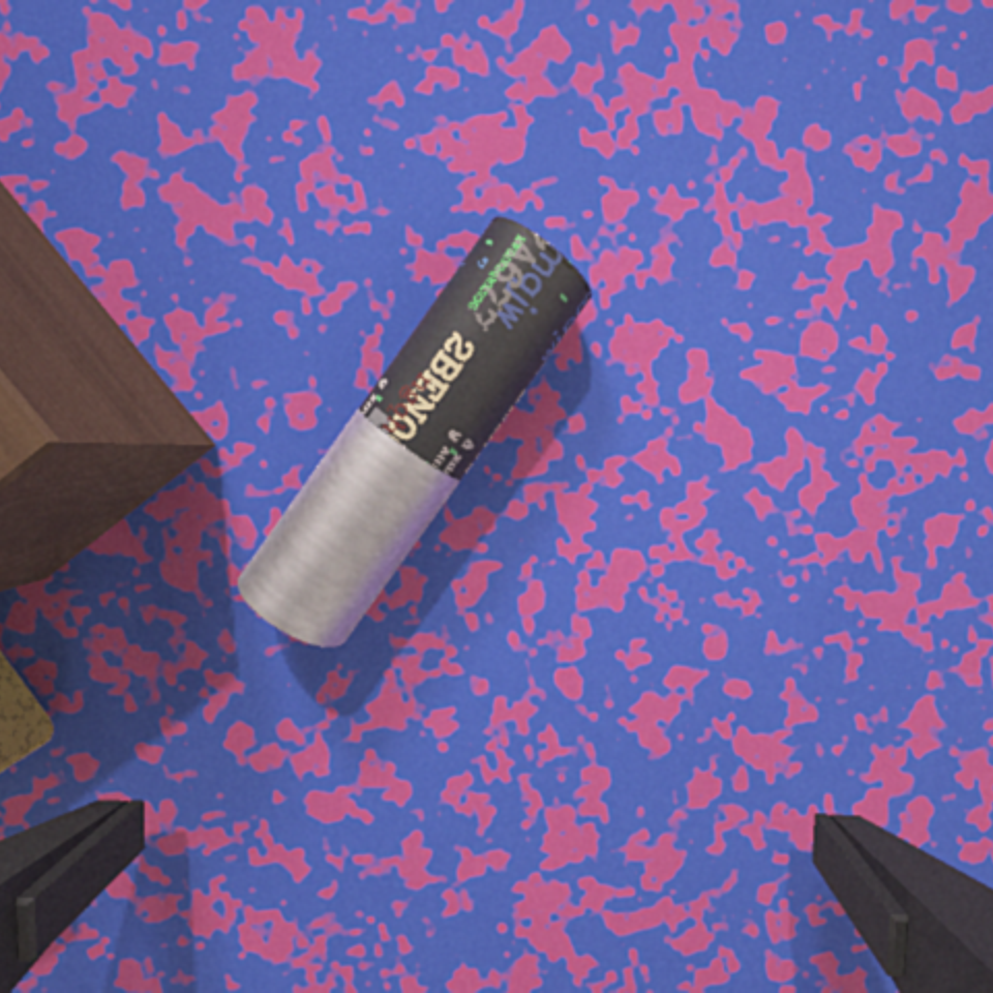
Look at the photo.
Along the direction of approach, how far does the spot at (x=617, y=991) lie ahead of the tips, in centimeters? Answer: Still 1.2 cm.
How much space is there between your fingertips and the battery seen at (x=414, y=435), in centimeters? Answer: It's 6.1 cm.
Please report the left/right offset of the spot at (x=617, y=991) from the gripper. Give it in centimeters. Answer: Looks like 2.3 cm to the right.
